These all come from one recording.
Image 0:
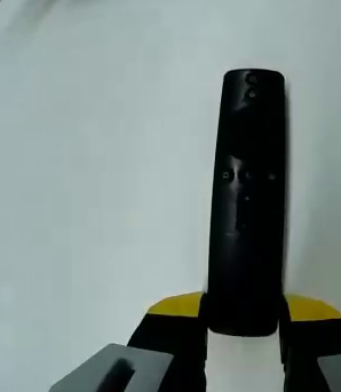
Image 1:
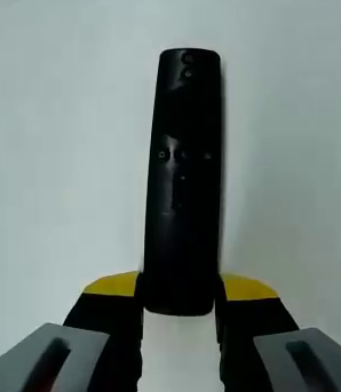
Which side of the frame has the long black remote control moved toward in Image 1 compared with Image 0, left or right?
left
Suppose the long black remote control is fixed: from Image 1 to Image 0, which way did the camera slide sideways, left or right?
left
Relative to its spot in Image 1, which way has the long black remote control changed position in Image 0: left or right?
right
